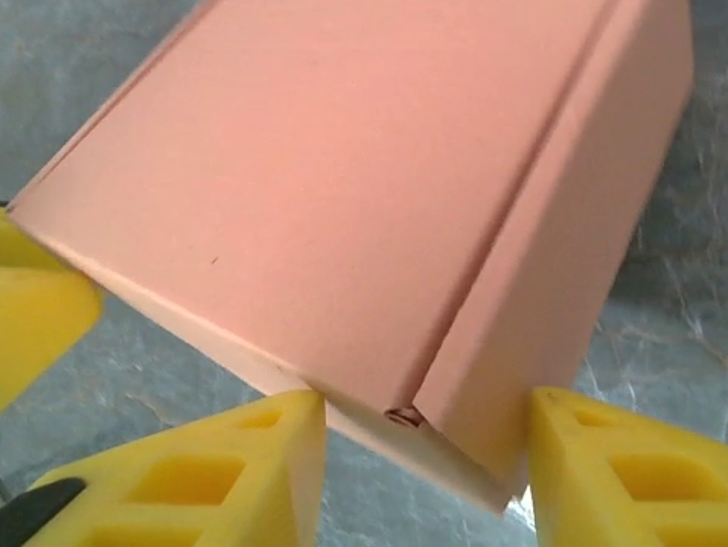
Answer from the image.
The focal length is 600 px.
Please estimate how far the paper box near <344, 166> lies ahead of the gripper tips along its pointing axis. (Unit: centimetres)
around 3.3 cm
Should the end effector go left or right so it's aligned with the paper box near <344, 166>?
left
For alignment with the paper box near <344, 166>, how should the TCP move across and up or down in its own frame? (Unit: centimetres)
1.5 cm to the left; 2.8 cm up
